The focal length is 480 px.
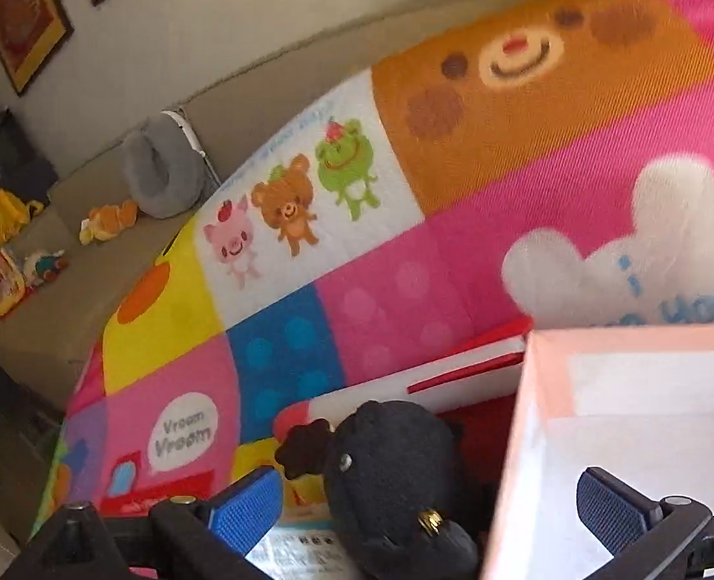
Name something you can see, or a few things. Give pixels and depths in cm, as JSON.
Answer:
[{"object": "beige sofa", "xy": [63, 281], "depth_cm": 132.2}, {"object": "grey neck pillow", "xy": [160, 172], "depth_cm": 133.9}]

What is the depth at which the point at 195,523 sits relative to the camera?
0.260ft

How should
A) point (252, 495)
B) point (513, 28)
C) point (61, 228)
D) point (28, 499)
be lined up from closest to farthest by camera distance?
point (252, 495) < point (513, 28) < point (28, 499) < point (61, 228)

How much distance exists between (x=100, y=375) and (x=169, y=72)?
127.8 centimetres

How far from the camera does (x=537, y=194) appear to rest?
255mm

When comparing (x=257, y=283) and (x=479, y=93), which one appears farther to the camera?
(x=257, y=283)

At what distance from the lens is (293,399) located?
344 millimetres

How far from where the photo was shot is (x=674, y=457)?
189mm

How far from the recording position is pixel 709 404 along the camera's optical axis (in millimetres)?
192

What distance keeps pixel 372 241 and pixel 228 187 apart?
15.3 cm

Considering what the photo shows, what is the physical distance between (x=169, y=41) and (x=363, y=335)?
1441 millimetres

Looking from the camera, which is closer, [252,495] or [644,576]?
[644,576]

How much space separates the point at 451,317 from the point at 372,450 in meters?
0.130

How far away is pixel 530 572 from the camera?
17.8 cm

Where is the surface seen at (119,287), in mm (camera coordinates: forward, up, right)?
(1075, 23, -574)

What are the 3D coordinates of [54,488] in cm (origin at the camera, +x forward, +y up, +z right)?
(41.6, -19.5, -33.6)

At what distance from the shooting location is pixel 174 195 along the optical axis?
1293 mm

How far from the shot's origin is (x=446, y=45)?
0.296 m
